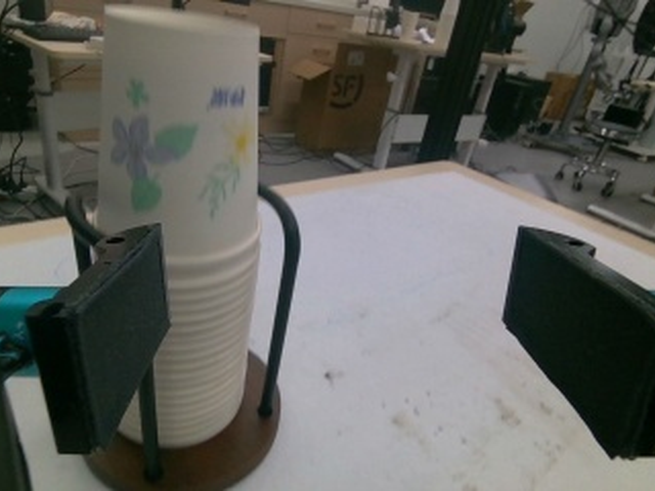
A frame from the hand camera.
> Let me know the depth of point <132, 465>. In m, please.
0.20 metres
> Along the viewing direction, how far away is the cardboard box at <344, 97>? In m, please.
2.69 metres
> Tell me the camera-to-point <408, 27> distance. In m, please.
2.30 metres
